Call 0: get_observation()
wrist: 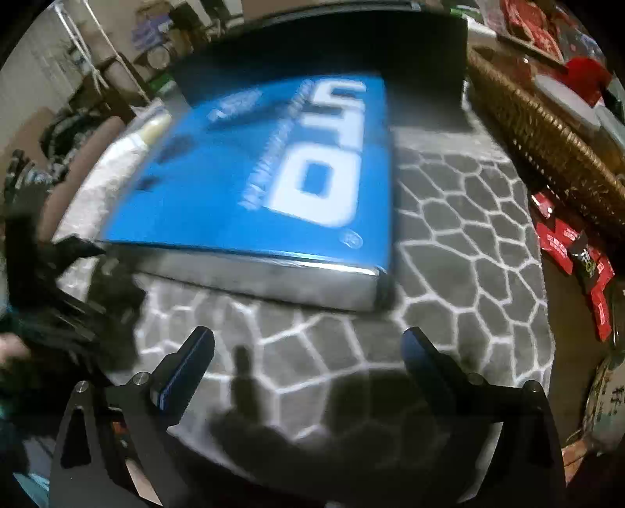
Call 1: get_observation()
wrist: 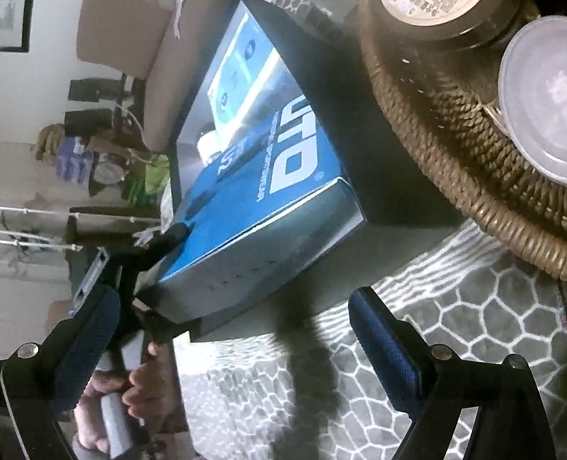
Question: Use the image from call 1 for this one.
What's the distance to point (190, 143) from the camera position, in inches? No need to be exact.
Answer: About 18 inches

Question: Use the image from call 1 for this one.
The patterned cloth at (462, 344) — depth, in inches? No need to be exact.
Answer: About 8 inches

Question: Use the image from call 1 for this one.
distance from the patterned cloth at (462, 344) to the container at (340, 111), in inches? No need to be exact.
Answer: About 8 inches

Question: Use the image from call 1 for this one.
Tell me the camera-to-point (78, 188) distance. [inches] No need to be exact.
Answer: About 74 inches

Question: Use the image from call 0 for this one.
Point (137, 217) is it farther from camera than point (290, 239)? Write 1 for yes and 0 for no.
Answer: 1

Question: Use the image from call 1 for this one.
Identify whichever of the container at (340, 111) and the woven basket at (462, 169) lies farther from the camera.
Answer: The container

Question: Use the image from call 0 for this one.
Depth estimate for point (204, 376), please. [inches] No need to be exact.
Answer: About 5 inches

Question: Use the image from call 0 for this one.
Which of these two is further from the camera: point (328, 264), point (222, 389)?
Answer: Point (222, 389)

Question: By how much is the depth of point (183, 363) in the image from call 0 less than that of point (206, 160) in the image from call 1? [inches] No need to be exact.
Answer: 14 inches

